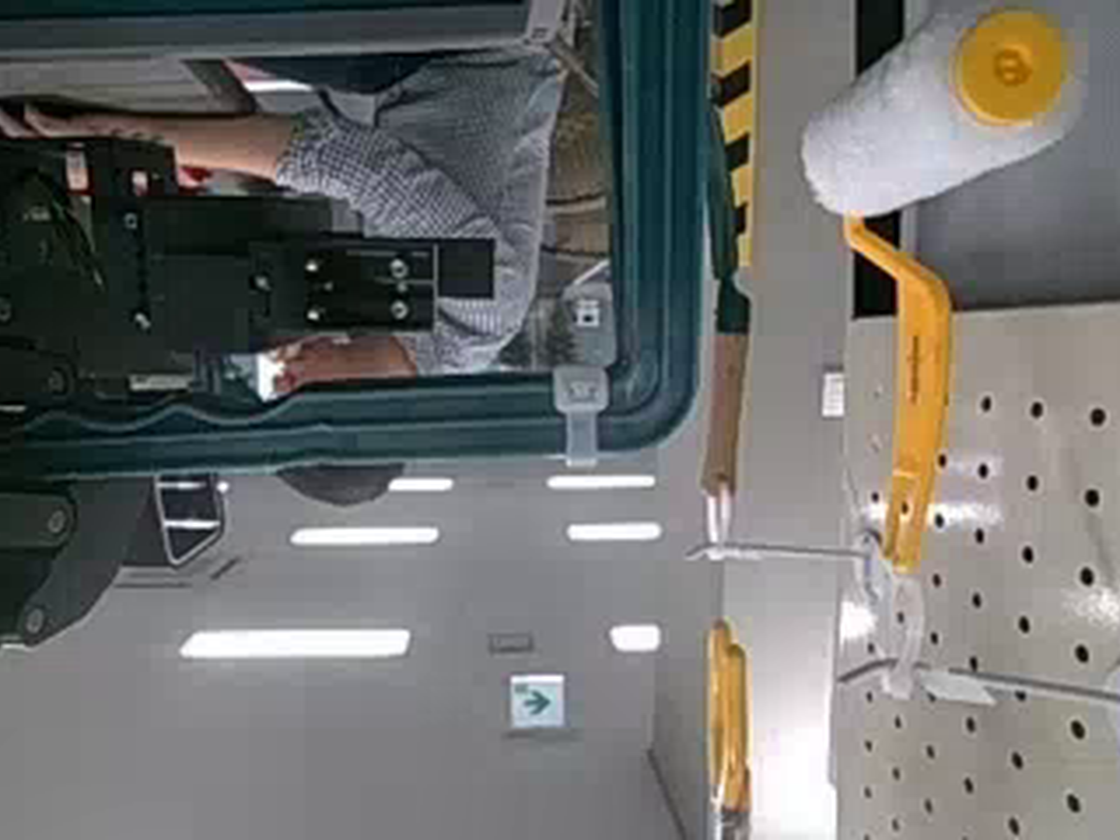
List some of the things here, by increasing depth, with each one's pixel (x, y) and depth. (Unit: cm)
- white yellow paint roller: [971, 92], 18.0 cm
- yellow handled tool: [922, 299], 22.9 cm
- yellow handled tool: [726, 663], 40.7 cm
- green exit sign: [537, 701], 311.7 cm
- ceiling light: [208, 642], 328.6 cm
- ceiling light: [631, 638], 329.3 cm
- ceiling light: [306, 537], 362.0 cm
- ceiling light: [621, 530], 362.8 cm

